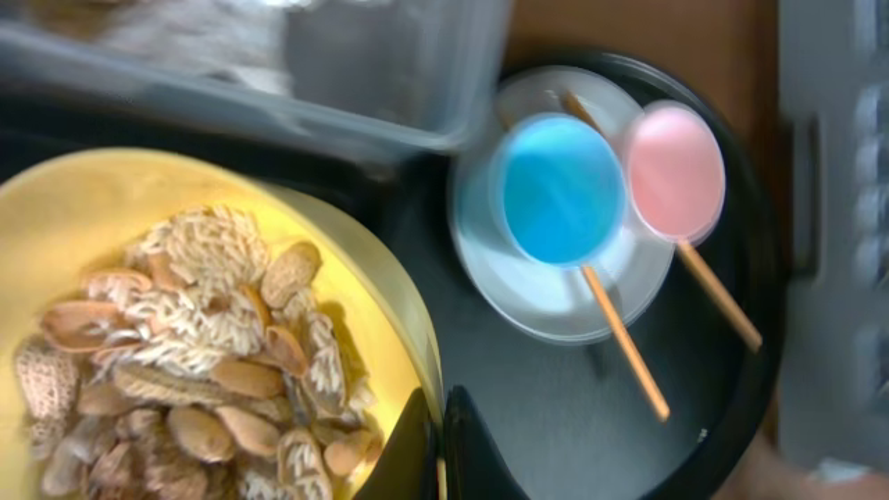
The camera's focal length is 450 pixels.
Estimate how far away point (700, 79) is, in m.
0.39
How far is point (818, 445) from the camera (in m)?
0.38
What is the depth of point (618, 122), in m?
0.34
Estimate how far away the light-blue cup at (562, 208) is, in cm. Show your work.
Real size ≈ 7.6 cm
Opposite edges: (496, 149), (604, 246)
Size in the image = √((604 − 496)² + (246 − 149)²) = 145 px
Depth = focal length × real size ÷ size in the image = 450 × 7.6 ÷ 145 = 23.6 cm
